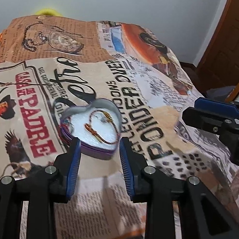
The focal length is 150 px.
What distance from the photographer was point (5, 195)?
5.1cm

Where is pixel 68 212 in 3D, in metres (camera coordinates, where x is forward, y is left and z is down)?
(0.157, 0.060, 0.122)

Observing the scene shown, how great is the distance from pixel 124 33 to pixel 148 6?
36.09 inches

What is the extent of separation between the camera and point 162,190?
68mm

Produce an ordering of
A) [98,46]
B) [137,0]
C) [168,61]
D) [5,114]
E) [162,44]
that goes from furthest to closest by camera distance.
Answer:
[137,0]
[162,44]
[168,61]
[98,46]
[5,114]

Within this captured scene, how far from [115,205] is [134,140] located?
0.12 meters

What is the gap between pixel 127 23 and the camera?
4.130 ft

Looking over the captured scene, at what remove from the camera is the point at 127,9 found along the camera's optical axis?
1134 mm

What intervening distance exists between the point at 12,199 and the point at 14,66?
0.40 m

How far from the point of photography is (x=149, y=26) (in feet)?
4.46

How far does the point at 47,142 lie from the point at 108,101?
0.413 feet

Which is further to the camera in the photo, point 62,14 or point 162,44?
point 62,14

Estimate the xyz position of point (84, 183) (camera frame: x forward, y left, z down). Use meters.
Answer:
(0.196, 0.047, 0.092)

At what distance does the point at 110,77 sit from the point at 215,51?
2.01 metres

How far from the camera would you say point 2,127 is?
0.20 m

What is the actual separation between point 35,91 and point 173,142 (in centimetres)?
27.3

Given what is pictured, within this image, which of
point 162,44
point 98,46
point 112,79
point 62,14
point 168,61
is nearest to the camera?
point 112,79

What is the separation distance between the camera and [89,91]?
0.954ft

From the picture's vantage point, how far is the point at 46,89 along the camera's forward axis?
274mm

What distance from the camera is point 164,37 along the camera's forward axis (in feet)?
5.03

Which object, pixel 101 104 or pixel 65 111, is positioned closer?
pixel 65 111

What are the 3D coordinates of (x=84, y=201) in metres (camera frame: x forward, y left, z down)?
(0.176, 0.043, 0.112)

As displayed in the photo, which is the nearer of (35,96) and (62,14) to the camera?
(35,96)
